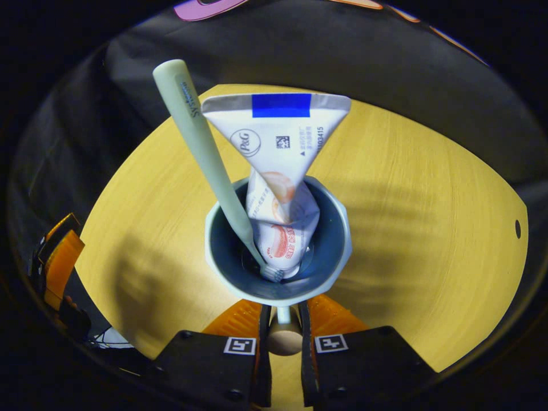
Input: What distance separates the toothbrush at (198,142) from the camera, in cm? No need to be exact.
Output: About 6 cm.
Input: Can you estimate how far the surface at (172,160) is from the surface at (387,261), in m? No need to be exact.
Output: About 0.38 m.
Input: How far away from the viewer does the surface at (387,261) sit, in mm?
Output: About 170 mm.
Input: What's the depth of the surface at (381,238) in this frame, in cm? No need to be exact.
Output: About 18 cm.
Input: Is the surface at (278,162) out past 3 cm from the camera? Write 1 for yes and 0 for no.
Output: 1
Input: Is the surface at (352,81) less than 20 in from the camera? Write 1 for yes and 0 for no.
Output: 1
